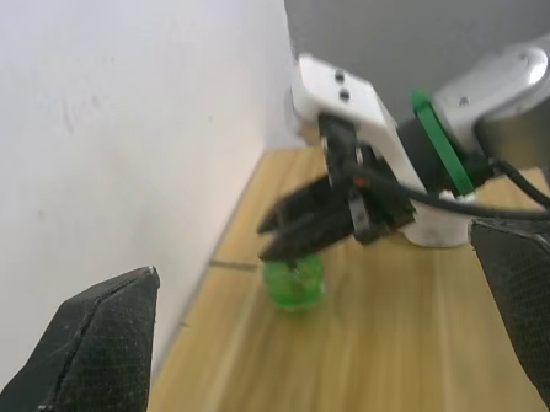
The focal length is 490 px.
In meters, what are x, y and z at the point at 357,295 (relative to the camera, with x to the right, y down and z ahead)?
(0.060, 0.066, 0.348)

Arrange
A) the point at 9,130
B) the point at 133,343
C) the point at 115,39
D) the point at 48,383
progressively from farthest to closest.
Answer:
the point at 115,39 > the point at 9,130 > the point at 133,343 > the point at 48,383

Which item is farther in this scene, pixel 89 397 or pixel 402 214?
pixel 402 214

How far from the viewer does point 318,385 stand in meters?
0.292

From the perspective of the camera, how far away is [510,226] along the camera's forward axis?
9.2 cm

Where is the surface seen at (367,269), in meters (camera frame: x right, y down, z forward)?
(0.071, 0.050, 0.370)

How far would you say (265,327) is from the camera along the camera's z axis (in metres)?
0.344

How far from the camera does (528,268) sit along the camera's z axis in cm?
8.2

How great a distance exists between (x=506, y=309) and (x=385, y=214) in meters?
0.178

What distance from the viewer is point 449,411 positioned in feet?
0.848

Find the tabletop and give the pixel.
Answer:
[361, 357]

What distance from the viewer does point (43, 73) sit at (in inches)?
9.41

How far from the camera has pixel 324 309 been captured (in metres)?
0.343

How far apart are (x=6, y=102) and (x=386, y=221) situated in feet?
0.651

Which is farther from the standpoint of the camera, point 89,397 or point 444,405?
point 444,405

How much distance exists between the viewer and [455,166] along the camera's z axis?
27.4 centimetres

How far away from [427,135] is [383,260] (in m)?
0.131

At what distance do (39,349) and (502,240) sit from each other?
8.4cm
